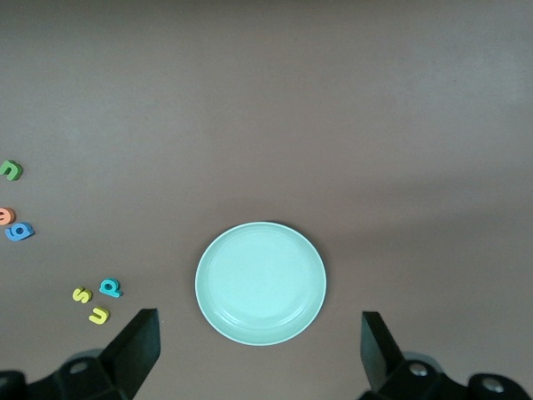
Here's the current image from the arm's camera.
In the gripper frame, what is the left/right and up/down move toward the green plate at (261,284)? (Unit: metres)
It's 0.025 m left and 0.125 m down in the gripper's frame.

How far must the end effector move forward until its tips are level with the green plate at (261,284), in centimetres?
36.4 cm in the pointing direction.

